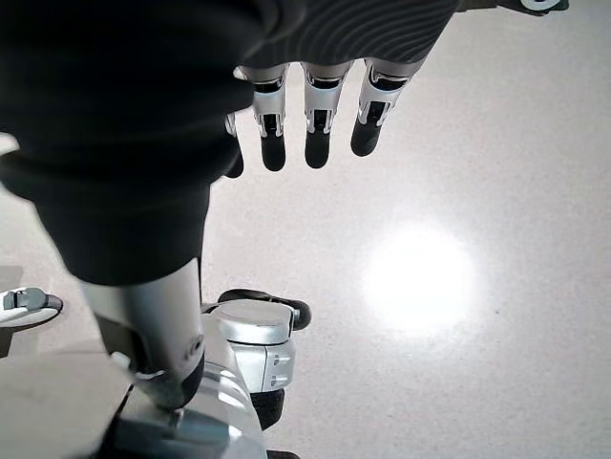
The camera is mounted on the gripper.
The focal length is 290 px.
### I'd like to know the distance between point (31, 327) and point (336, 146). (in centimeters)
85.4 centimetres

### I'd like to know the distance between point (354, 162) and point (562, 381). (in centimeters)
60.7 centimetres

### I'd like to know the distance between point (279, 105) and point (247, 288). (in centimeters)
57.0 centimetres

